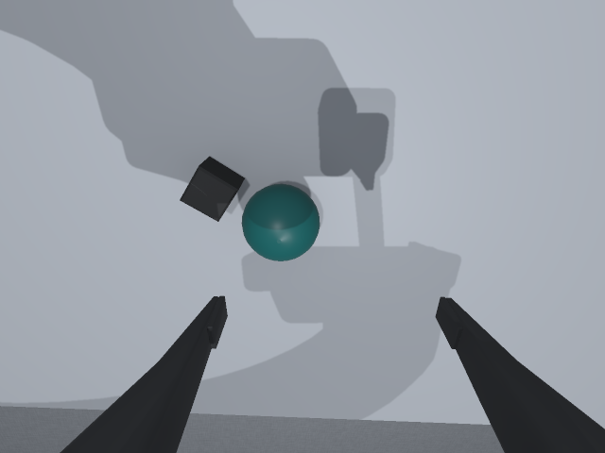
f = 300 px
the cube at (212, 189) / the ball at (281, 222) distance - 4.5 centimetres
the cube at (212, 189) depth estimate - 17.4 centimetres
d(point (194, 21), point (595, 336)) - 39.6 centimetres
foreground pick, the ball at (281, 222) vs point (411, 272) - the ball at (281, 222)
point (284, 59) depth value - 16.6 centimetres
